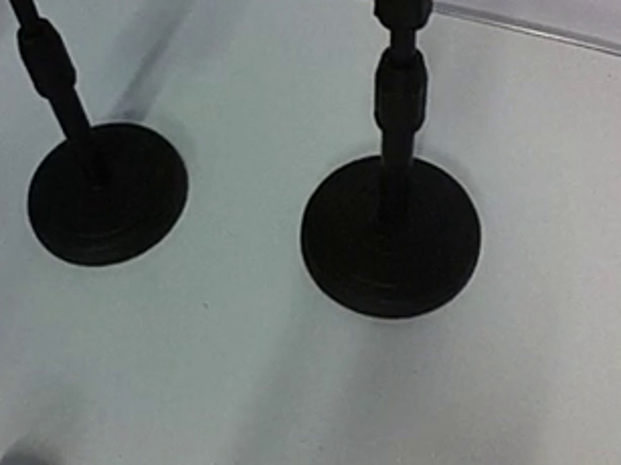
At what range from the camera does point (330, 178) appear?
0.441 meters

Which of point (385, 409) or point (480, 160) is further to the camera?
point (480, 160)

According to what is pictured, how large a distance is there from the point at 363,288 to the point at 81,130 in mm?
189

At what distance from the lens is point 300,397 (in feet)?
1.234

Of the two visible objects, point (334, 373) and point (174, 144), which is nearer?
point (334, 373)

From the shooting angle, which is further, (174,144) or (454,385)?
(174,144)

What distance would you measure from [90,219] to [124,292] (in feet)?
0.177

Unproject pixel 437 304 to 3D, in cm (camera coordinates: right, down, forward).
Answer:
(7.4, 4.2, 39.8)

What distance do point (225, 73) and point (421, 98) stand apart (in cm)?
23.6

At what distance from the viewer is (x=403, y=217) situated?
1.326 feet

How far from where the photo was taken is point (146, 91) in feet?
1.664

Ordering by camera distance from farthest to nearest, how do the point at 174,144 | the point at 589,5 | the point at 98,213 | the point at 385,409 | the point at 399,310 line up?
the point at 589,5 → the point at 174,144 → the point at 98,213 → the point at 399,310 → the point at 385,409

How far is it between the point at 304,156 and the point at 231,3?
180 millimetres

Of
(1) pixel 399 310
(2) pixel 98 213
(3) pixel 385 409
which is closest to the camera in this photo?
(3) pixel 385 409

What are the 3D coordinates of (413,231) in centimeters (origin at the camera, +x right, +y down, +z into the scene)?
(6.1, 0.0, 41.1)

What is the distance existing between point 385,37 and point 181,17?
17.0 centimetres

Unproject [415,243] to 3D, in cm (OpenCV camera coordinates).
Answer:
(6.2, 0.7, 40.8)

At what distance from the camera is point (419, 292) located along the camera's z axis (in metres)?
0.395

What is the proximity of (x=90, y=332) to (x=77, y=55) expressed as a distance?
0.252 meters

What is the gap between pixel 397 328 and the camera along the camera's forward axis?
0.396 meters

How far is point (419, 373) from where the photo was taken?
38.1 centimetres

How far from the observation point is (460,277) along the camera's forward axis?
0.400 m

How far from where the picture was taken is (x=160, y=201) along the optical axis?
0.436 metres
